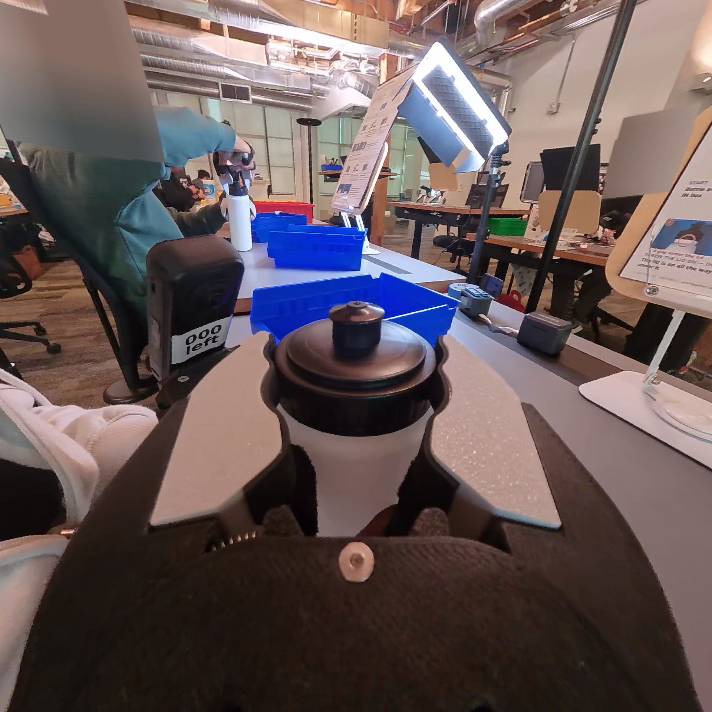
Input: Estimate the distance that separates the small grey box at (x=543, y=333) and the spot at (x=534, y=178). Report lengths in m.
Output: 2.849 m
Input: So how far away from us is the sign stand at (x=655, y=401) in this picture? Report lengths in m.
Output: 0.435 m
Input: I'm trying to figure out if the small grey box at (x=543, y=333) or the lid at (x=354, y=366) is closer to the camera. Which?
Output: the lid
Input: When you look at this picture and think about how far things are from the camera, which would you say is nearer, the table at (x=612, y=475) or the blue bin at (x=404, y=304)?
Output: the table
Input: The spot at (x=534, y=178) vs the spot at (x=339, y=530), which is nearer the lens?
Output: the spot at (x=339, y=530)
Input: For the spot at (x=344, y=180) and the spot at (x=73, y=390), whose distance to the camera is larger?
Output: the spot at (x=73, y=390)
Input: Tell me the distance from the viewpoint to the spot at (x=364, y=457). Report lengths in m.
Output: 0.300 m
